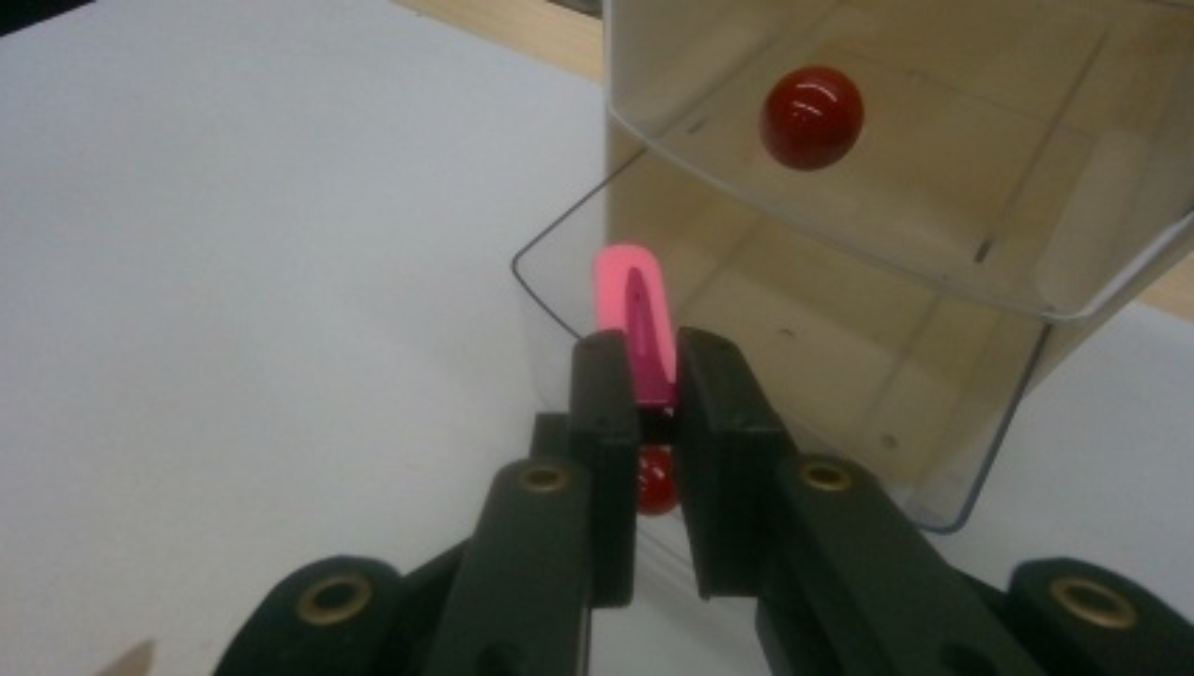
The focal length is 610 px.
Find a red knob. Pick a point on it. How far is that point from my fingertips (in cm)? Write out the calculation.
Where the fingertips would meet: pixel (644, 373), depth ≈ 11.2 cm
Red knob: pixel (815, 116), depth ≈ 10.3 cm
Forward = object depth − fingertip depth = 10.3 − 11.2 = -0.9 cm
Right of the fingertips ≈ 2.8 cm
Down from the fingertips ≈ -4.4 cm
Distance = √(forward² + right² + down²) = √((-0.9)² + 2.8² + (-4.4)²) = 5.3 cm
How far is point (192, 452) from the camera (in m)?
0.22
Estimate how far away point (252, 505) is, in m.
0.21
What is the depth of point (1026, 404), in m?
0.24
